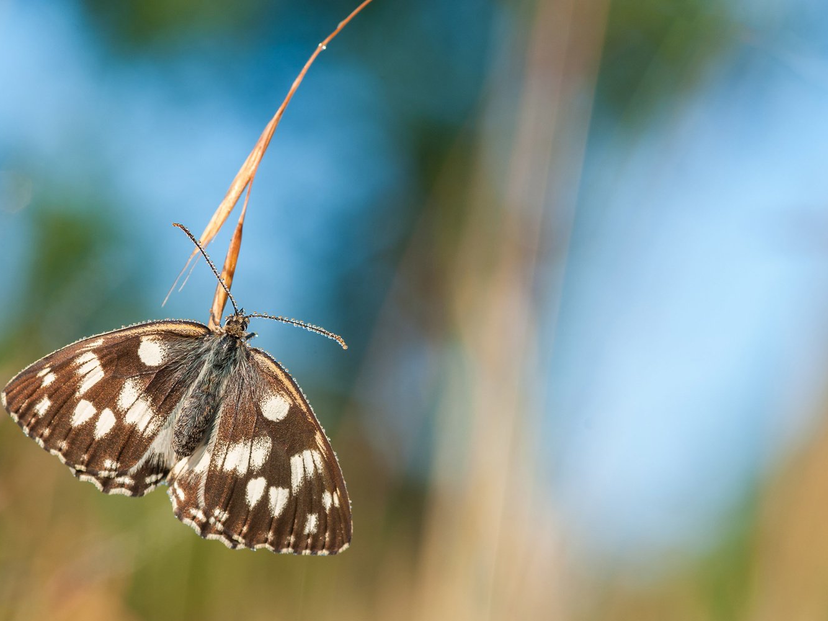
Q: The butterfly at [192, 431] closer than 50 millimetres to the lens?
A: No.
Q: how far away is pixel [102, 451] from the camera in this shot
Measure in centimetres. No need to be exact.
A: 10
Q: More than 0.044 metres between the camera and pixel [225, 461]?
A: Yes.
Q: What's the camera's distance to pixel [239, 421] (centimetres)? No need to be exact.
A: 11
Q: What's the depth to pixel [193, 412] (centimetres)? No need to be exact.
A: 10
